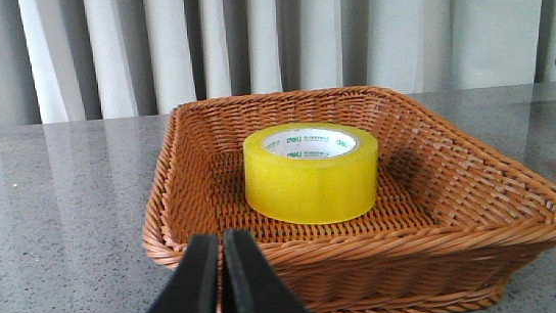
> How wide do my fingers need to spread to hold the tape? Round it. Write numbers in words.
eleven centimetres
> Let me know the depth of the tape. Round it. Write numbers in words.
thirty-eight centimetres
